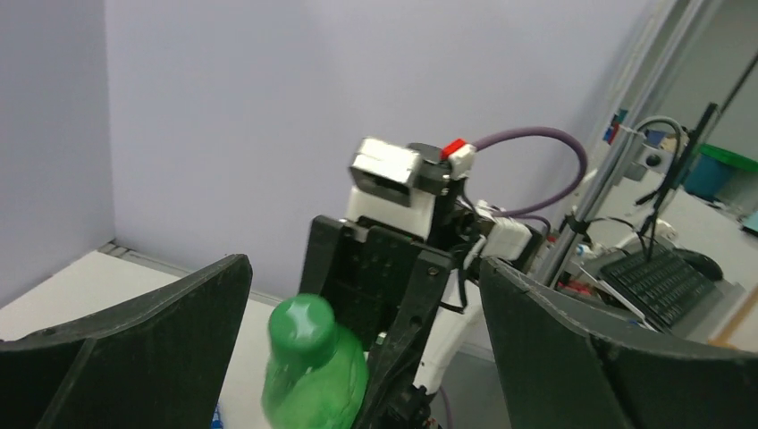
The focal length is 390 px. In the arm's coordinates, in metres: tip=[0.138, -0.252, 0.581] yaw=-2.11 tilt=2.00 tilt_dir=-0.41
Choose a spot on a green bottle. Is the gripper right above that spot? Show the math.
Green bottle: pixel (316, 370)
Spot straight below the gripper: (322, 399)
Error right in the image ≈ -0.006 m
Error up in the image ≈ 0.002 m
Image right, in the arm's axes = (cos(yaw), sin(yaw)) = (cos(-2.11), sin(-2.11)) = (-0.513, -0.858)
Image up, in the arm's axes = (-sin(yaw), cos(yaw)) = (0.858, -0.513)
Move = error right * image right + error up * image up = -0.006 * (-0.513, -0.858) + 0.002 * (0.858, -0.513) = (0.005, 0.004) m
Target = tip + move = (0.138, -0.252) + (0.005, 0.004) = (0.143, -0.248) m
Length of the move = sqrt(0.005^2 + 0.004^2) = 0.006 m
Lined up (within 0.02 m)? 0.006 < 0.02, so yes
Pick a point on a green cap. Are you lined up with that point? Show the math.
Green cap: pixel (301, 322)
Spot straight below the gripper: (322, 399)
Error right in the image ≈ -0.018 m
Error up in the image ≈ 0.007 m
Image right, in the arm's axes = (cos(yaw), sin(yaw)) = (cos(-2.11), sin(-2.11)) = (-0.513, -0.858)
Image up, in the arm's axes = (-sin(yaw), cos(yaw)) = (0.858, -0.513)
Move = error right * image right + error up * image up = -0.018 * (-0.513, -0.858) + 0.007 * (0.858, -0.513) = (0.015, 0.012) m
Target = tip + move = (0.138, -0.252) + (0.015, 0.012) = (0.153, -0.240) m
Length of the move = sqrt(0.015^2 + 0.012^2) = 0.019 m
Lined up (within 0.02 m)? 0.019 < 0.02, so yes
